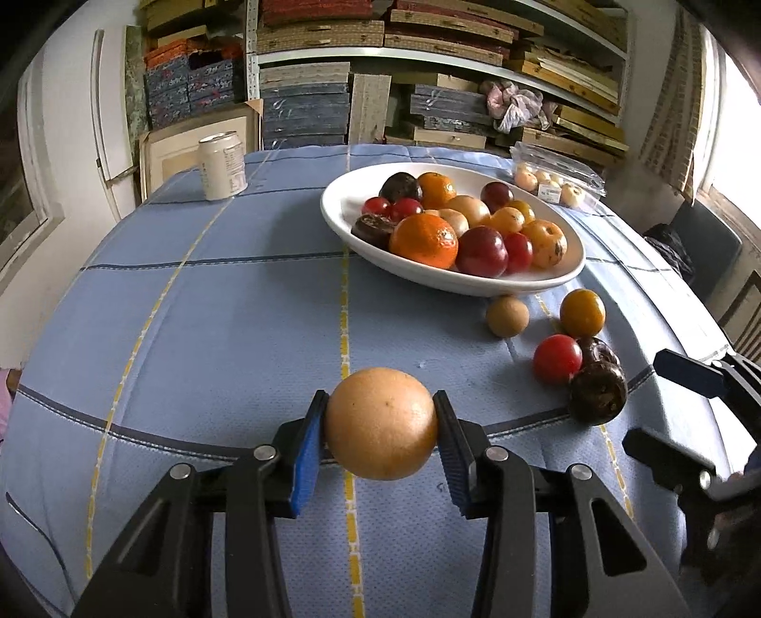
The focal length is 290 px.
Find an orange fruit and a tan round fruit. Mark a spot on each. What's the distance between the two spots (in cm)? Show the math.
Orange fruit: pixel (424, 239), depth ≈ 17.4 cm
Tan round fruit: pixel (379, 423), depth ≈ 9.3 cm
Offset across the image ≈ 8.9 cm
Depth offset = 17.4 - 9.3 = 8.1 cm
Straight-line distance = √(offset across the image² + depth offset²) = √(8.9² + 8.1²) = 12.0 cm
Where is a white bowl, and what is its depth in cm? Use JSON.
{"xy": [345, 196], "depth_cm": 26.9}
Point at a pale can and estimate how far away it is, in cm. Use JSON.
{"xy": [220, 151], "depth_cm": 27.3}
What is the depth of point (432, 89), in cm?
94.6
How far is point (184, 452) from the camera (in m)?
0.116
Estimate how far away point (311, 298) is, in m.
0.199
